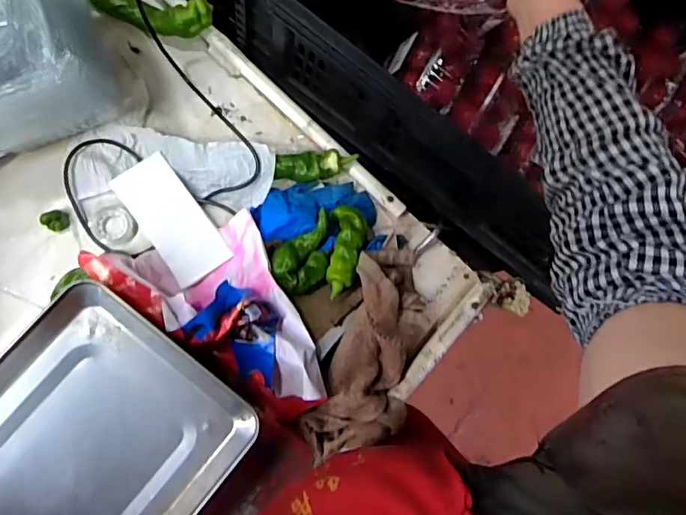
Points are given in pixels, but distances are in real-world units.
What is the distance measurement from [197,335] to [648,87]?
0.625 metres

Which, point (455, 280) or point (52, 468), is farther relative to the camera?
point (455, 280)

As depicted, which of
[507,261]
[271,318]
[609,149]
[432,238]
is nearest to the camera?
[609,149]

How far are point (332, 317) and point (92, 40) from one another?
0.416 metres

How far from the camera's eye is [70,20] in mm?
496

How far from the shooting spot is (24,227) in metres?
0.603

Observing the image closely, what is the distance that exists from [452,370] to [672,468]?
59.81 inches

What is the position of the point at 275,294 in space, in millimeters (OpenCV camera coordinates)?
(-79, 43, 599)

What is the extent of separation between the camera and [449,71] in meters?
0.629

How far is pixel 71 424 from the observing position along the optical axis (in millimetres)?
540

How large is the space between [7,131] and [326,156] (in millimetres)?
340

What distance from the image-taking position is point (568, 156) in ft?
1.350

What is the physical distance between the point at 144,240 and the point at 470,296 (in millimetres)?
425

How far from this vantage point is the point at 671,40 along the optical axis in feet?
2.121

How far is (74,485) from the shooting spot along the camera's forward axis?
54.2cm

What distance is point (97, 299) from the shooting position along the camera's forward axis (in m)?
0.516

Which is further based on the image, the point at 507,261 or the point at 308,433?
the point at 507,261

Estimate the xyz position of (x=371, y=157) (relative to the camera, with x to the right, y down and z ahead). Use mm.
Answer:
(40, -138, 710)

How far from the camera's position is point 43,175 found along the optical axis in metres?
0.603

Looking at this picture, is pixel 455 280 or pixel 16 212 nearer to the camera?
pixel 16 212

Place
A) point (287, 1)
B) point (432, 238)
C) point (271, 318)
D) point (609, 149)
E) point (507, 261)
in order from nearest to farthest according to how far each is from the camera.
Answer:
point (609, 149) < point (287, 1) < point (271, 318) < point (432, 238) < point (507, 261)

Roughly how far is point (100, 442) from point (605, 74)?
592 mm

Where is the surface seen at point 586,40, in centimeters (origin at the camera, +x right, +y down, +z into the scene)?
(19.1, -17.1, 40.3)
